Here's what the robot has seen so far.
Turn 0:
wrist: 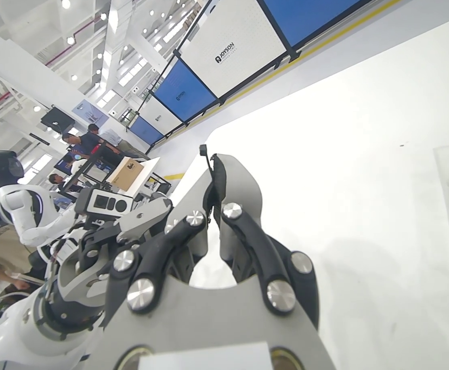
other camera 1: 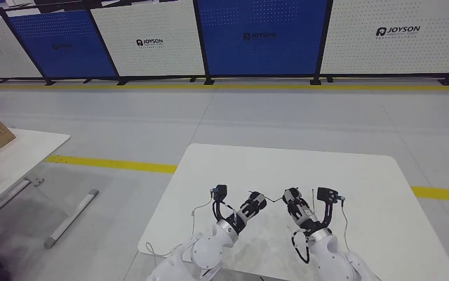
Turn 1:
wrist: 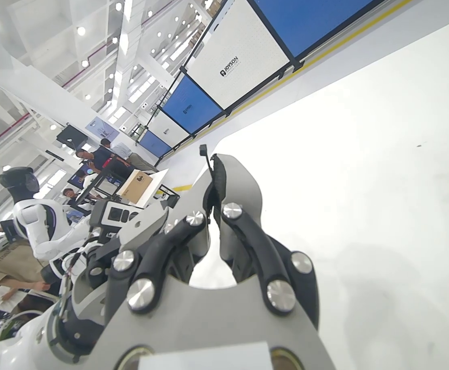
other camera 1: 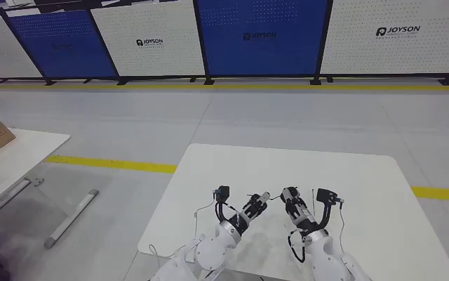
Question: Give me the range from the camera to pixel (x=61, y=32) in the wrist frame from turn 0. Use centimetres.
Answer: 354.5

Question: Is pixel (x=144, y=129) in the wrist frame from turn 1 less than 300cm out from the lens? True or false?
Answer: False

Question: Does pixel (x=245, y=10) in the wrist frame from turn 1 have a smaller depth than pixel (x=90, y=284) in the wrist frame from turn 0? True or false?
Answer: False

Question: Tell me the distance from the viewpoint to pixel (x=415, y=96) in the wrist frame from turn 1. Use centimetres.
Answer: 23.0

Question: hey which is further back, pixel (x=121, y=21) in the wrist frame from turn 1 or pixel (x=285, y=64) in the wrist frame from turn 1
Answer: pixel (x=121, y=21) in the wrist frame from turn 1

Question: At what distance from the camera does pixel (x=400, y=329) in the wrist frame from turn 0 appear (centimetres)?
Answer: 14.6

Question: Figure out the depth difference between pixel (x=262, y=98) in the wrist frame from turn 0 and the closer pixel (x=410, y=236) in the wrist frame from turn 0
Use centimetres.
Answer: 183.2

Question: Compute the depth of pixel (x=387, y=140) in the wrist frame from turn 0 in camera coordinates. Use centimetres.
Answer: 22.4

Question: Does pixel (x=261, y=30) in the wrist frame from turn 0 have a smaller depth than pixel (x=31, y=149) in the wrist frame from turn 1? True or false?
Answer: True

